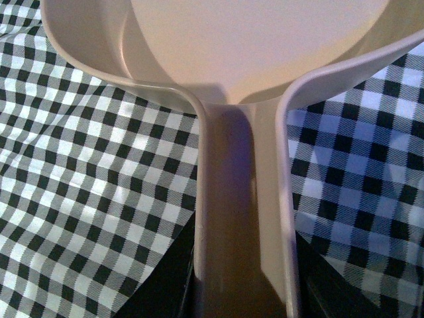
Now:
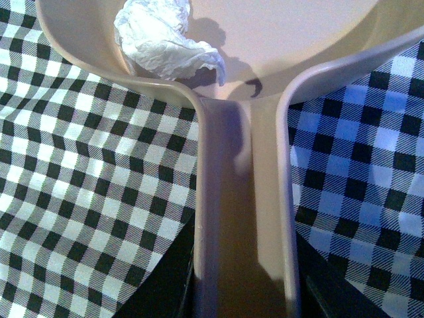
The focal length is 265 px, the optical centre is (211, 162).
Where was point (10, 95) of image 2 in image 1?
[32, 121]
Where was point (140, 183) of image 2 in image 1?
[138, 202]
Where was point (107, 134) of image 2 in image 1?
[113, 156]
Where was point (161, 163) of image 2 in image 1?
[159, 183]
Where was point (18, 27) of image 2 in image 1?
[44, 63]
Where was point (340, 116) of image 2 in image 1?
[318, 144]
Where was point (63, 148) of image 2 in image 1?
[74, 169]
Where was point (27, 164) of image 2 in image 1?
[40, 183]
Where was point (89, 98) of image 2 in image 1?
[99, 125]
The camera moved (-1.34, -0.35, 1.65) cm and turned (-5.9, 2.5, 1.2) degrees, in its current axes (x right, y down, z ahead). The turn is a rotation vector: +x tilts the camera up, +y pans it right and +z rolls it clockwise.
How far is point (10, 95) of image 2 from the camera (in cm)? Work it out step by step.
In image 1: (32, 121)
Lens distortion: small
Without the rotation = (32, 121) rotated by (5.9, -2.5, -1.2) degrees = (9, 95)
Disparity in x = 9 - 10 = -1 px, too small to triangulate
Estimated depth: about 19.5 cm
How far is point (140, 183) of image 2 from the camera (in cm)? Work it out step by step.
In image 1: (138, 202)
Lens distortion: small
Without the rotation = (138, 202) rotated by (5.9, -2.5, -1.2) degrees = (127, 176)
Disparity in x = 127 - 140 = -13 px
Pixels from centre = 127 - 211 = -84 px
Depth = (focal length * move right - pixels from centre * move ahead) / disparity = (265 * (-1.34) - (-84) * 1.65) / (-13) = (-355.1 - (-138.6)) / (-13) = -216.5 / (-13) = 16.7 cm
